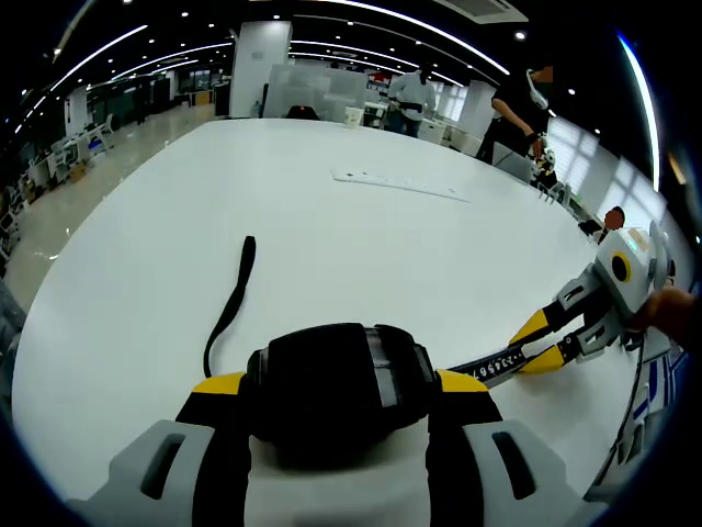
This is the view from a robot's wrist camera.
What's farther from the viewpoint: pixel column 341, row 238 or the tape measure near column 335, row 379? Pixel column 341, row 238.
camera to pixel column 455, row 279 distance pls Around 25.6 cm.
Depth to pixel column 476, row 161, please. Around 94.8 cm.
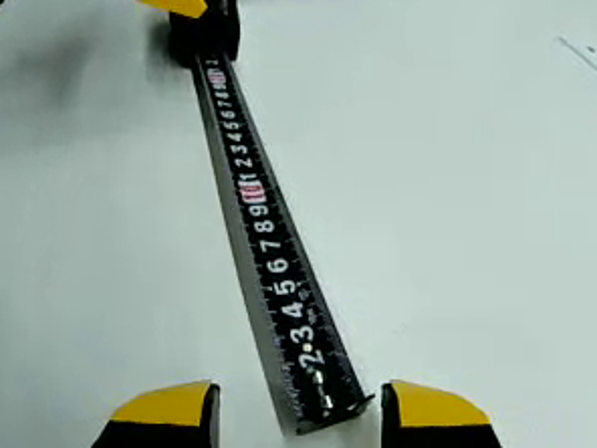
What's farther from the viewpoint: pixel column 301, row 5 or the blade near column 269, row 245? Pixel column 301, row 5.
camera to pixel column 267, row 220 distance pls Around 18.1 cm.
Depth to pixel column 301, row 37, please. Around 29.4 cm.
